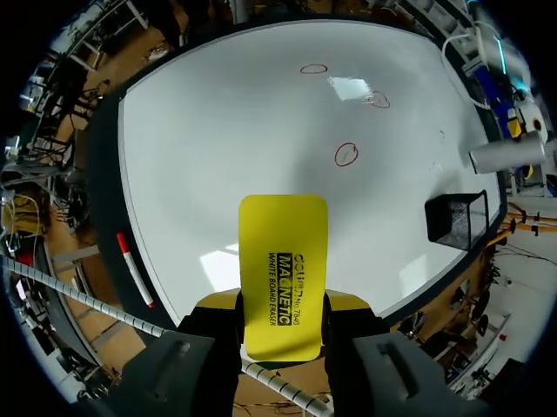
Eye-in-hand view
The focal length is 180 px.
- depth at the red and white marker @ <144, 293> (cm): 23.1
